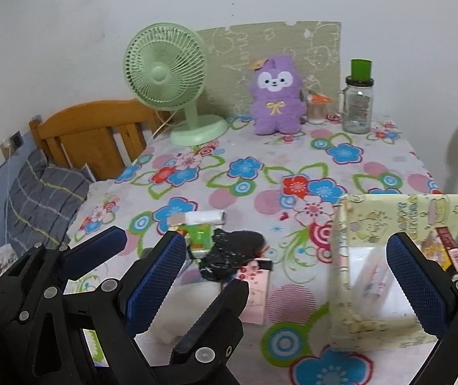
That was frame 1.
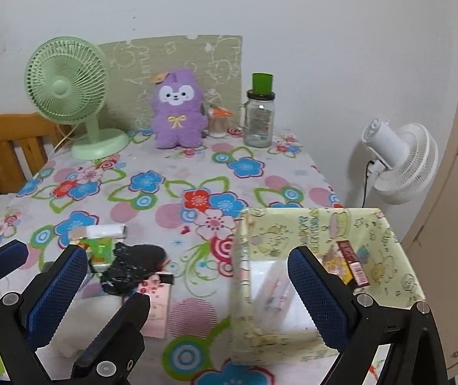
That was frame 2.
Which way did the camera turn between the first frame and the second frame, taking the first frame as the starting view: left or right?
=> right
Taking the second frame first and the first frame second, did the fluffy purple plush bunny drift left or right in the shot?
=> right
